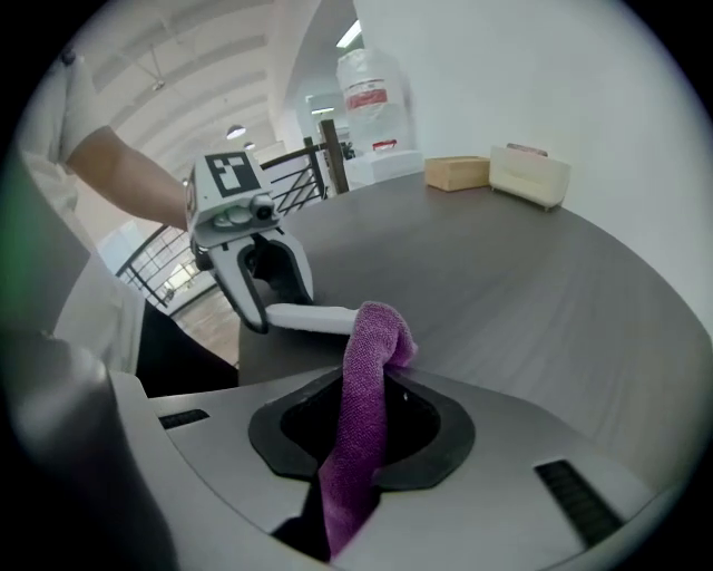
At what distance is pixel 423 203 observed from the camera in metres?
0.38

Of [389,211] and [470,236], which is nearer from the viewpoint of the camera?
[470,236]

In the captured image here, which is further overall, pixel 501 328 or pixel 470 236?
pixel 470 236

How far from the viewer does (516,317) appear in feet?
0.46

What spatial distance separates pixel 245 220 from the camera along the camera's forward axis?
154mm

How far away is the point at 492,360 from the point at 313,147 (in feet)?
7.25

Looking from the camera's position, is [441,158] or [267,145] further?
[267,145]

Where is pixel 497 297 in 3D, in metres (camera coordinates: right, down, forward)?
(0.156, 0.018, 0.164)

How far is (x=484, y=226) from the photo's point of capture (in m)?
0.27

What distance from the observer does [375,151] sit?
61.2 centimetres

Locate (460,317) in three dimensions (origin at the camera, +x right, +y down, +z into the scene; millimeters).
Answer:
(102, 37, 160)

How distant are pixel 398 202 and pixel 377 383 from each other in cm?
43.1

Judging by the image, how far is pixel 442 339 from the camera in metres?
0.15

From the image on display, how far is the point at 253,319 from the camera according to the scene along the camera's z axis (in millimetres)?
138

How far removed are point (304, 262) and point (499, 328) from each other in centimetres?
23.3

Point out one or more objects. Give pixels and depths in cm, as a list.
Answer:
- purple cloth (375, 335): 9.7 cm

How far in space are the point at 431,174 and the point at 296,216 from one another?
43.9cm

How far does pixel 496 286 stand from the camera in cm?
17.5
